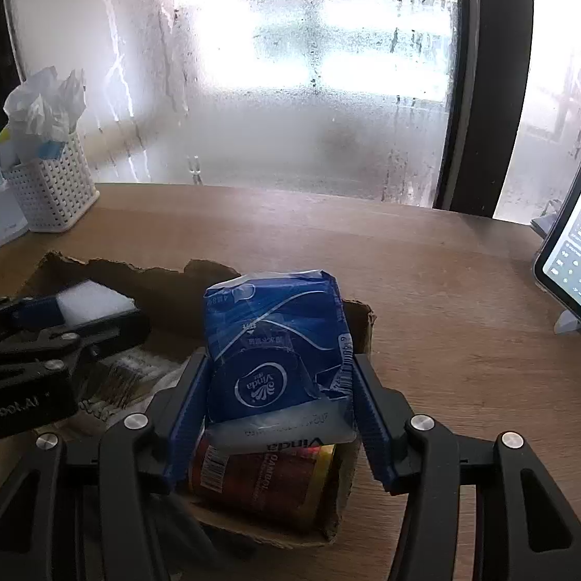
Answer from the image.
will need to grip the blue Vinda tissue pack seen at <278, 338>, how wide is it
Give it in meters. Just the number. 0.050
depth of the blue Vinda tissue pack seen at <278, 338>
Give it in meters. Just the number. 0.116
